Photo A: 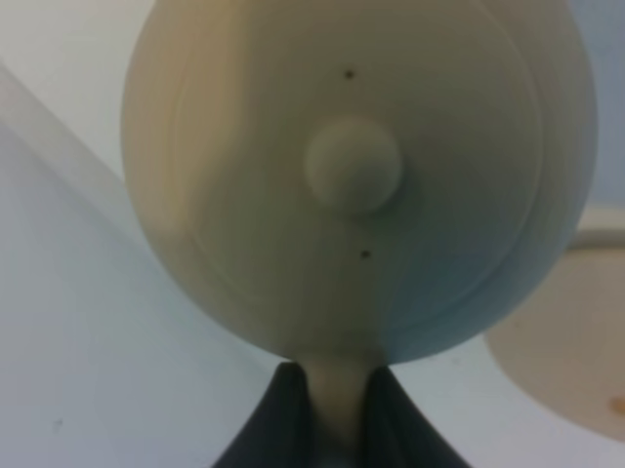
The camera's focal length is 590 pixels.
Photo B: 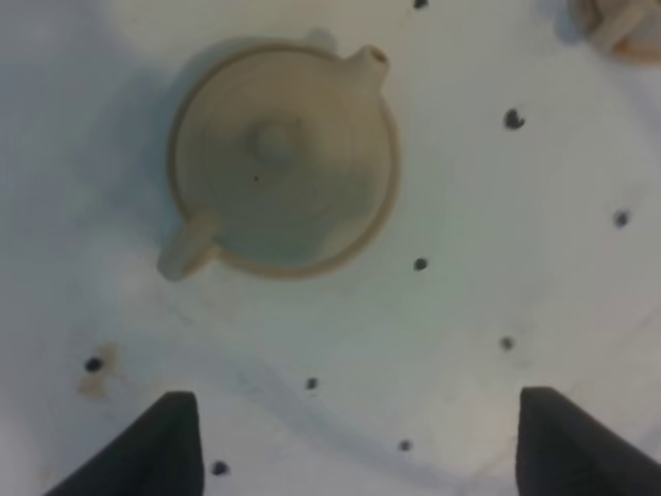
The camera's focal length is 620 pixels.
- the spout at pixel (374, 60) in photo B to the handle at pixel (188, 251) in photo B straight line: 12.1 centimetres.
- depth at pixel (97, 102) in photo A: 26.4 centimetres.
